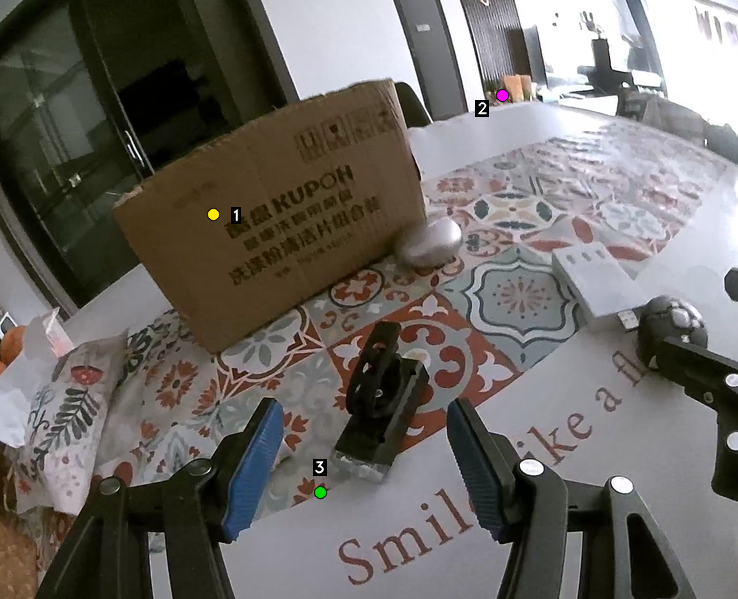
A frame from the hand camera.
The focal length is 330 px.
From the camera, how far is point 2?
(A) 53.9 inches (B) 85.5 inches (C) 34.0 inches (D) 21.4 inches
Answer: B
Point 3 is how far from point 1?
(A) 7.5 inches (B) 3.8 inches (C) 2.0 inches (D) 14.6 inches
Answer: A
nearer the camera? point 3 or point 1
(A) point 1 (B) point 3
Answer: B
